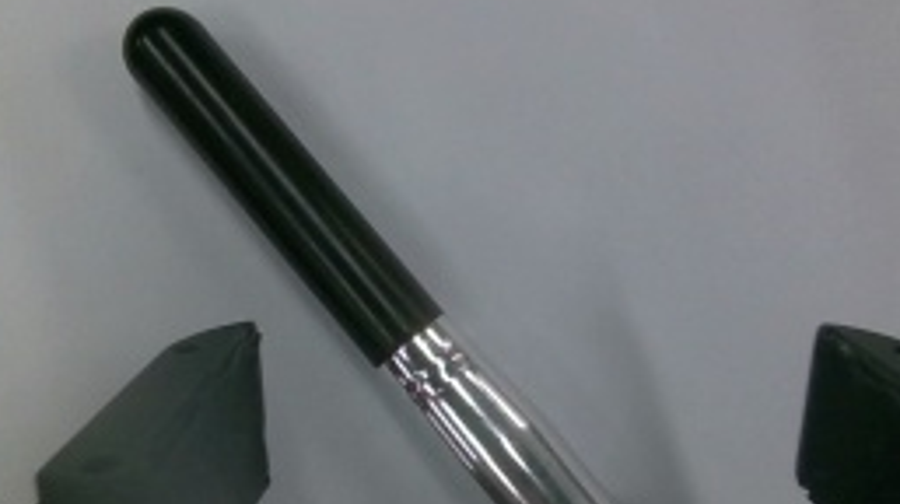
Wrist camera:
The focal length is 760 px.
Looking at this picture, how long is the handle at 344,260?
77 mm

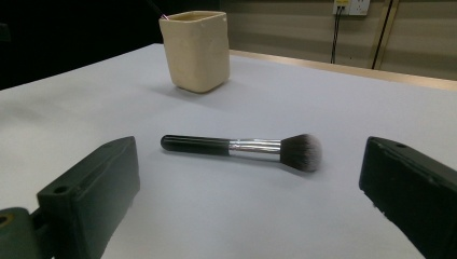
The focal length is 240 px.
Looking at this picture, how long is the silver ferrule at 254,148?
50 mm

